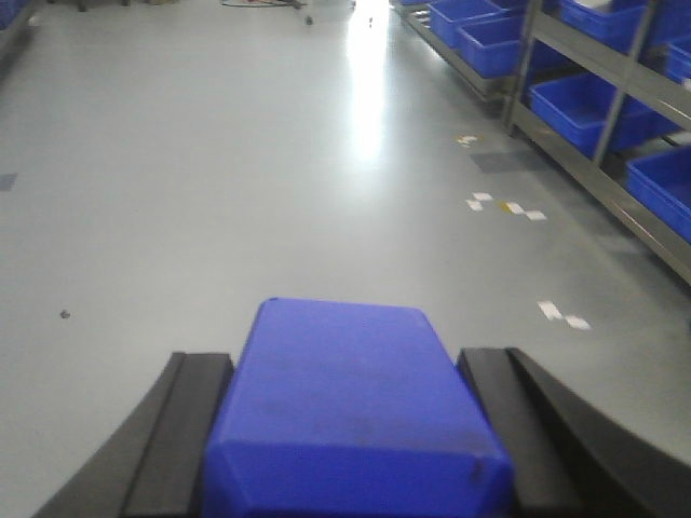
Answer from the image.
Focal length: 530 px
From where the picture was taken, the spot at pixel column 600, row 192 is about 194.2 cm away.
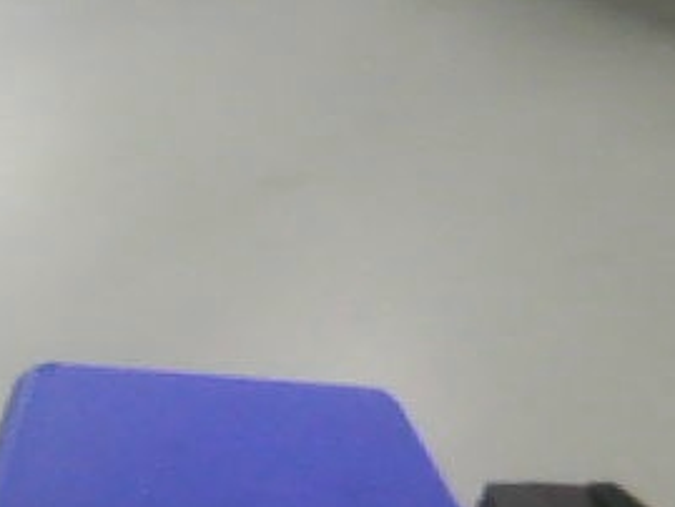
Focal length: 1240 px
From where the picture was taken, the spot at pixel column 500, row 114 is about 224.9 cm away.
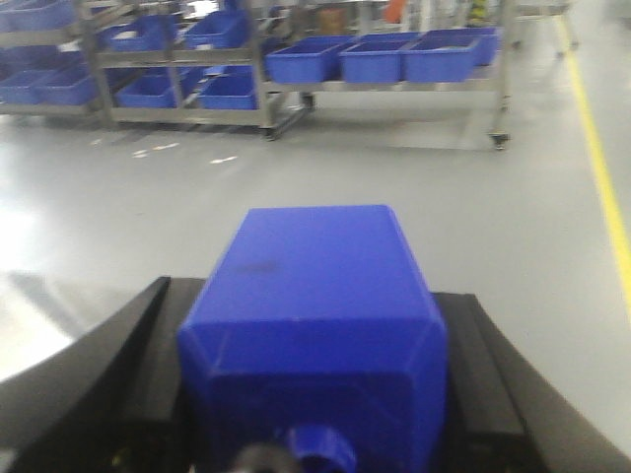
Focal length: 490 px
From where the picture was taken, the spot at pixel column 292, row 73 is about 286.5 cm away.
